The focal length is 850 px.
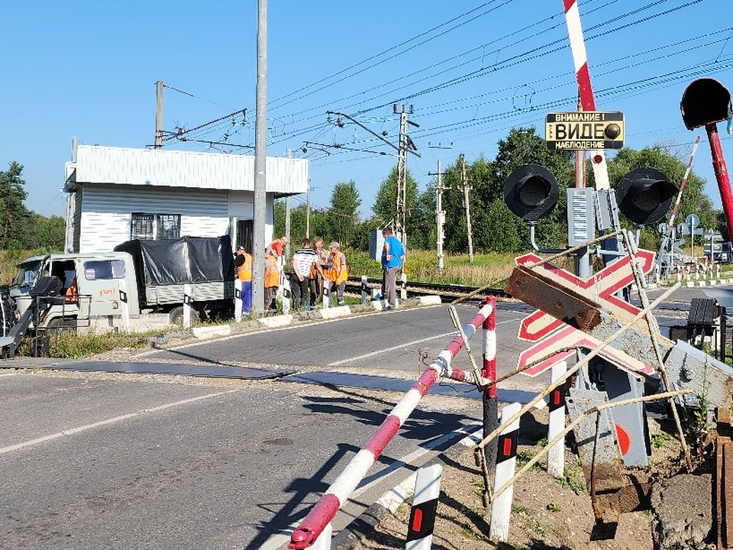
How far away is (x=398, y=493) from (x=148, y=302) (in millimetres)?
15200

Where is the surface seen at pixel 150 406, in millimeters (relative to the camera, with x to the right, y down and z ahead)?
(-2384, 1442, 9336)

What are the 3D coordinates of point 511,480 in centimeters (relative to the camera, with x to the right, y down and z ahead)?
(75, 107, 442)

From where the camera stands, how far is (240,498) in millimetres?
5957

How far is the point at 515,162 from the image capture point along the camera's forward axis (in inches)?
2463

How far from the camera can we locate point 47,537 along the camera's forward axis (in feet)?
16.9

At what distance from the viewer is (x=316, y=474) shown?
6.57m

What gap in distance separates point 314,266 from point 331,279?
0.56m

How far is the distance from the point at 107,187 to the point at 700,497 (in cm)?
2692

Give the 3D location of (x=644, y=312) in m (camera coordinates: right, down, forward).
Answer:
(1.43, 0.19, 4.37)

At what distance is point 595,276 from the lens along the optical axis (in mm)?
6469

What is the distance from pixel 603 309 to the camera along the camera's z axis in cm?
471

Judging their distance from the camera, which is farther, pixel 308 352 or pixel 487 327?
pixel 308 352

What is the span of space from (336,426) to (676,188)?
3.97 m

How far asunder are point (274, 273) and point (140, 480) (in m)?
15.0

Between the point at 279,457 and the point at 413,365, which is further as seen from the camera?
the point at 413,365

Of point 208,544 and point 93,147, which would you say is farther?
point 93,147

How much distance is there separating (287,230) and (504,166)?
26522mm

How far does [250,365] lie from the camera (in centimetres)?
1269

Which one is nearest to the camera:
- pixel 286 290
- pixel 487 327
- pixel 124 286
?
pixel 487 327

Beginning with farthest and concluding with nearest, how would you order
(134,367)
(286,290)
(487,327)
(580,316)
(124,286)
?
(286,290)
(124,286)
(134,367)
(487,327)
(580,316)

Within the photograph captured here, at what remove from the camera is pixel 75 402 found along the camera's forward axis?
9656 mm

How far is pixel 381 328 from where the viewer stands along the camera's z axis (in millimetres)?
17500
